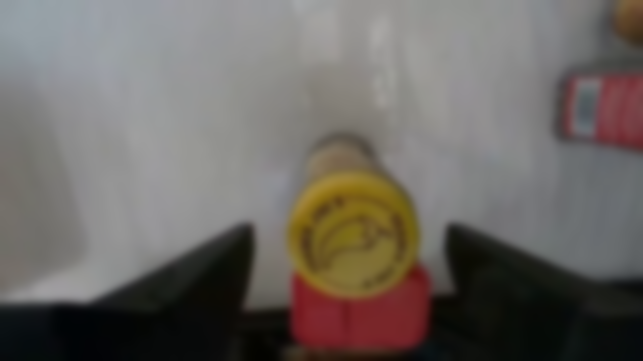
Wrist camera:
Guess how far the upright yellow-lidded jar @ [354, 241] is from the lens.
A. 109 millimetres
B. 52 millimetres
A
